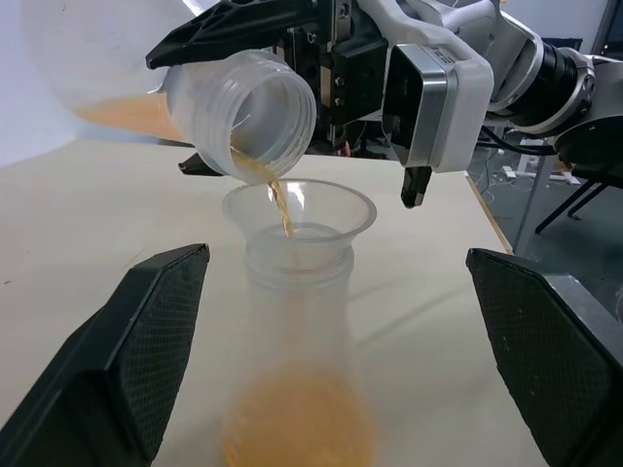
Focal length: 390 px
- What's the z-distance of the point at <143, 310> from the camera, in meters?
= 0.064
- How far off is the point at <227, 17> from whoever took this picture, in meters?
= 0.132
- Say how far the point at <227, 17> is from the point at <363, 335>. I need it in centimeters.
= 23.8
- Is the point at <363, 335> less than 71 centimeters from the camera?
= Yes.
